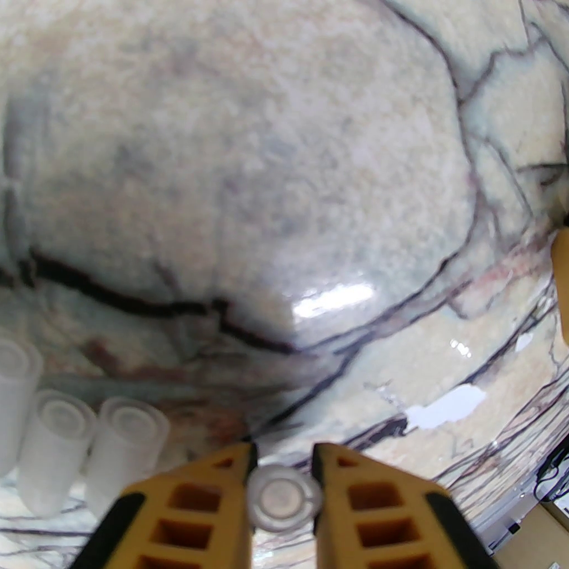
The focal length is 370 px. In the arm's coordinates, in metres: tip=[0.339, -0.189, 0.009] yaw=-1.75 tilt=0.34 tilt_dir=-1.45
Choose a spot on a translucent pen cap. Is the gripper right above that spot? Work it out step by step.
Translucent pen cap: pixel (284, 498)
Going straight down, the gripper lands at: (264, 439)
Error right in the picture ≈ -0.005 m (as if seen from straight overhead; perspective puts the point's pixel right of the landing spot)
Error up in the picture ≈ 0.011 m (as if seen from straight overhead; perspective puts the point's pixel below the landing spot)
Picture right, in the arm's axes = (cos(yaw), sin(yaw)) = (cos(-1.75), sin(-1.75)) = (-0.178, -0.984)
Picture up, in the arm's axes = (-sin(yaw), cos(yaw)) = (0.984, -0.178)
Move = error right × picture right + error up × picture up = -0.005 × (-0.178, -0.984) + 0.011 × (0.984, -0.178) = (0.012, 0.003) m
Target = tip + move = (0.339, -0.189) + (0.012, 0.003) = (0.351, -0.186) m
Distance to move = √(0.012² + 0.003²) = 0.012 m
Lined up (within 0.02 m)? 0.012 < 0.02, so yes
